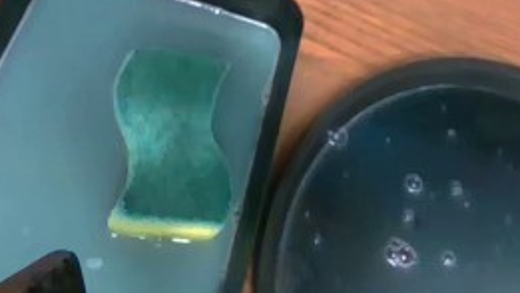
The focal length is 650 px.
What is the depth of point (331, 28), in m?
0.514
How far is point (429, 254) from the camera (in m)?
0.441
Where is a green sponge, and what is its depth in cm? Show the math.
Pixel: (172, 142)
Opposite edges: (169, 237), (177, 52)
Span in pixels = √((177 - 169)² + (237 - 52)²) = 185 px
True span ≈ 11.8 cm
Depth = focal length · true span / span in pixels = 650 · 11.8 / 185 = 41.5 cm
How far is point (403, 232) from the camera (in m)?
0.443
